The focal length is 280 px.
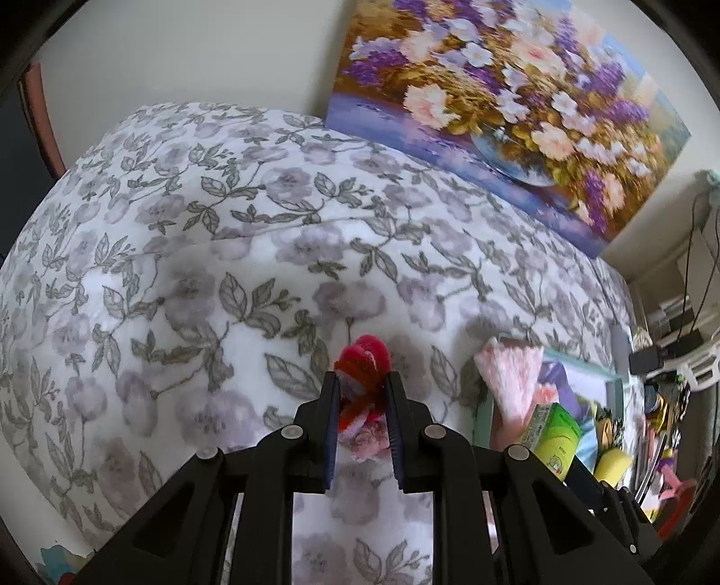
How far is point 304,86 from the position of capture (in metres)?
0.371

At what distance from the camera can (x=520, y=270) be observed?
342 mm

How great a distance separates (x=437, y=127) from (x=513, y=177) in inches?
6.02

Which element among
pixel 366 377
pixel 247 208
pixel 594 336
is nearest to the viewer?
pixel 366 377

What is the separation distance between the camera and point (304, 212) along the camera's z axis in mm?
307

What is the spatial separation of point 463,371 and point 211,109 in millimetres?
618

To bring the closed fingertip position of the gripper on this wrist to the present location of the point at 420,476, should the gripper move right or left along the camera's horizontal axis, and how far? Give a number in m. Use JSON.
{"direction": "right", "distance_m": 0.017}

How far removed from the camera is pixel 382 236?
1.013ft

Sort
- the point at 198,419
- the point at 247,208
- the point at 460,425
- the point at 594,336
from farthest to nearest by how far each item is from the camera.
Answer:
the point at 594,336 > the point at 247,208 > the point at 460,425 > the point at 198,419

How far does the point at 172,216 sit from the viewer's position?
10.56 inches

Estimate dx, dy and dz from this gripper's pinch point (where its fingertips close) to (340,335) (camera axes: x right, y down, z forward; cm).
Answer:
(-1.7, -1.0, 12.4)

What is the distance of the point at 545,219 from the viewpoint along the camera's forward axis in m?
0.410

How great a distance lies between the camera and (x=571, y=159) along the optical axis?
0.303 metres

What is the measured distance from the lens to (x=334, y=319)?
260 millimetres

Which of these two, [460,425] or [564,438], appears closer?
[564,438]

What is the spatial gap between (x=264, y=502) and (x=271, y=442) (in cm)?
2.3

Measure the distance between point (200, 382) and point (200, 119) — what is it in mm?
468

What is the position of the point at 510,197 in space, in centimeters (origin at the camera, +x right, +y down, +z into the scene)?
(26.8, -19.7, 40.6)

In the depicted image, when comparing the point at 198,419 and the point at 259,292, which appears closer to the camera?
the point at 198,419

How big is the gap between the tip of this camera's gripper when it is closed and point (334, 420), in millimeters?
39

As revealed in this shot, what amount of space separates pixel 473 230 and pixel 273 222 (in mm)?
267

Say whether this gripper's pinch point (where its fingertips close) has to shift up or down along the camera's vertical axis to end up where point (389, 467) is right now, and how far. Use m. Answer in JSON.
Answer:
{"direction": "down", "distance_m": 0.104}

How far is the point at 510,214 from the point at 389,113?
259 mm

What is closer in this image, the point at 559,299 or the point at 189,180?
the point at 189,180

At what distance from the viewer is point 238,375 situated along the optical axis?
21.9cm

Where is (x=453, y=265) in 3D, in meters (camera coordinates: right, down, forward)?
(0.115, -0.054, 0.320)

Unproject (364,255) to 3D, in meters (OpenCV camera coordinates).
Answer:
(0.006, -0.058, 0.297)
